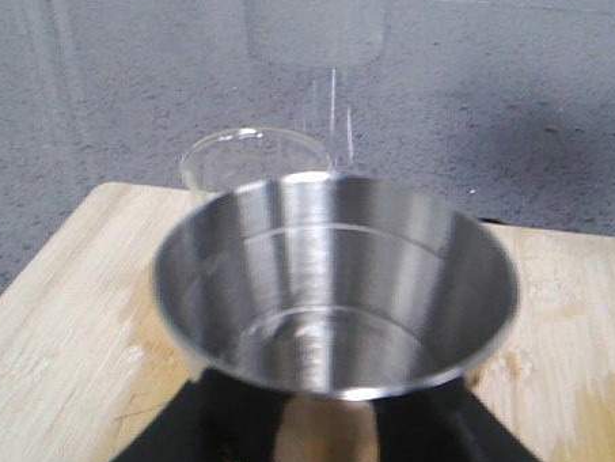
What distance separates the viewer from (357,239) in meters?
0.11

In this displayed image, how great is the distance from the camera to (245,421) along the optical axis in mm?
83

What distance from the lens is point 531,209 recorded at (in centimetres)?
34.4

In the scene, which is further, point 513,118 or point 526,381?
point 513,118

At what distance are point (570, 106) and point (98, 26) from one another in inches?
14.87

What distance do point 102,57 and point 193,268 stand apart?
0.45 m

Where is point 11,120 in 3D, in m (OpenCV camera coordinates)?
(-0.182, -0.068, 0.418)

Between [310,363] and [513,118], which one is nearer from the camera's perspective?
[310,363]

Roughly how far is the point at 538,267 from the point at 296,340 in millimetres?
192

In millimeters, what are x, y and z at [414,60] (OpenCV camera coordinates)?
(83, -132, 513)

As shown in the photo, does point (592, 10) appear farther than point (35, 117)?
Yes

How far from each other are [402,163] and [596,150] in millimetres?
120

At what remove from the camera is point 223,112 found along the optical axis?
17.03 inches

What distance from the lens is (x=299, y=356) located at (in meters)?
0.11

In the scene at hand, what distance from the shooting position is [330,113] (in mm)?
435

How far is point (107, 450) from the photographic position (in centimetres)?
20.3

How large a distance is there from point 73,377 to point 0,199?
0.513ft

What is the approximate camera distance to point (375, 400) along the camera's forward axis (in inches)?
2.85

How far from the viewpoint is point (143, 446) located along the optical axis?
0.274ft

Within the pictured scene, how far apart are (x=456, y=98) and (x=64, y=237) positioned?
0.923 ft

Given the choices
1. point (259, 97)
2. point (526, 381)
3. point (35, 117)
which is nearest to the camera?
point (526, 381)

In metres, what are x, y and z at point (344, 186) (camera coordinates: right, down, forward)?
(0.006, -0.007, 0.105)

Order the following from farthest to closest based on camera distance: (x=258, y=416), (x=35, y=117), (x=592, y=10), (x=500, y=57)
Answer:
(x=592, y=10) → (x=500, y=57) → (x=35, y=117) → (x=258, y=416)
